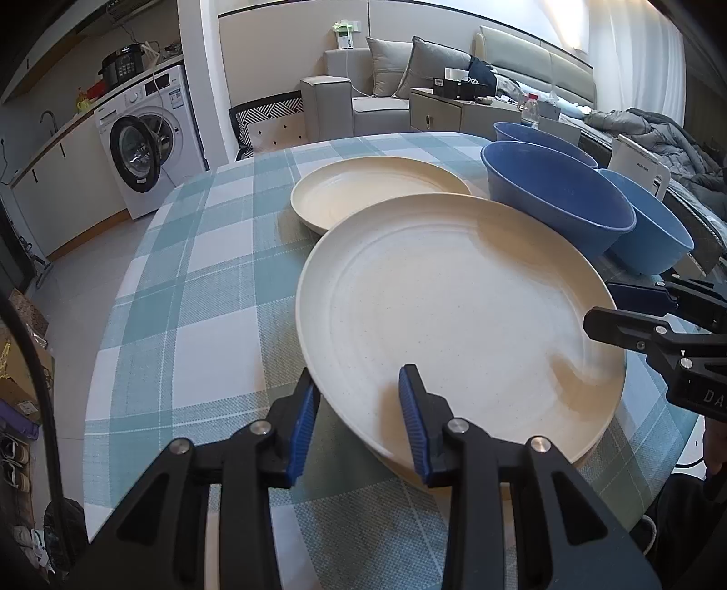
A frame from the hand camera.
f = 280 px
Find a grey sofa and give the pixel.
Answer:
(364, 90)
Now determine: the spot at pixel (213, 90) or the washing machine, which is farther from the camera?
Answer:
The spot at pixel (213, 90).
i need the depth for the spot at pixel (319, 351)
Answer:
5.0 inches.
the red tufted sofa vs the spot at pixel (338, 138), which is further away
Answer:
Not in view.
